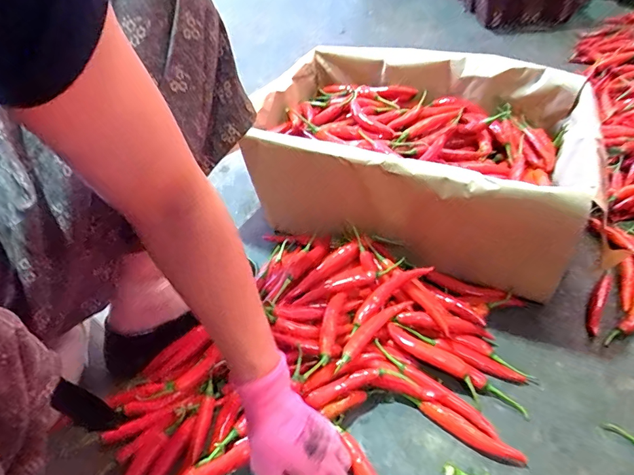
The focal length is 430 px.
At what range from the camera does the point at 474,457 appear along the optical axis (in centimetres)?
48.0

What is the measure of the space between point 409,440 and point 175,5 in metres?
0.510

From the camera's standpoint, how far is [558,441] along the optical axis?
49.0 cm

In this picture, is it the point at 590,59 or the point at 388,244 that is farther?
the point at 590,59

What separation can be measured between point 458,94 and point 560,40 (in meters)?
0.849

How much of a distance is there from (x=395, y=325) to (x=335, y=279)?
106 mm

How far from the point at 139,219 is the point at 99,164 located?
0.089 meters

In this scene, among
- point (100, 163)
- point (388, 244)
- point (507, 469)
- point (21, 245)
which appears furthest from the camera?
point (388, 244)

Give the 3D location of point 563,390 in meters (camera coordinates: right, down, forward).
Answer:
(0.306, 0.190, 0.532)

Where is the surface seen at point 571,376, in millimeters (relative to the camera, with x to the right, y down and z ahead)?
(323, 177, 545)

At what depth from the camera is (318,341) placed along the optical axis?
54.3 centimetres

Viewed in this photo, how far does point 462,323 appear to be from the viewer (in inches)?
22.67

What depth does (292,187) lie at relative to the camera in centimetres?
65.3

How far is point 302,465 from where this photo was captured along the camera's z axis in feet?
1.339

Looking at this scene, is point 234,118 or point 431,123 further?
point 431,123

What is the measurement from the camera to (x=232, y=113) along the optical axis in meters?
0.488

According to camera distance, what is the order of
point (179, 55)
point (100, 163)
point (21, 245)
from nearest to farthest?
point (100, 163) < point (21, 245) < point (179, 55)

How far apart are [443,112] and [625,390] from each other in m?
0.459

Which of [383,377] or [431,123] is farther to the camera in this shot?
[431,123]

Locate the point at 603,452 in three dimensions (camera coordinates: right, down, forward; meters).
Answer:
(0.319, 0.239, 0.477)

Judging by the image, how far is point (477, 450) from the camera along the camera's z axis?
1.582ft

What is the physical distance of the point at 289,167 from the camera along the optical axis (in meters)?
0.621

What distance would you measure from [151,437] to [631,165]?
918 mm
